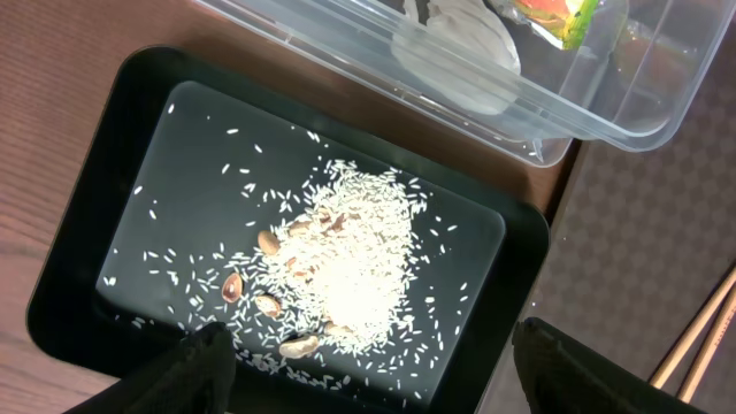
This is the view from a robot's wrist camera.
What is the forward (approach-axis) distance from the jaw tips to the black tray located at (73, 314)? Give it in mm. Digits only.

109

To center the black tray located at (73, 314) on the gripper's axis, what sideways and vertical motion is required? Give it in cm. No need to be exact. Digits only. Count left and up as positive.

19, -9

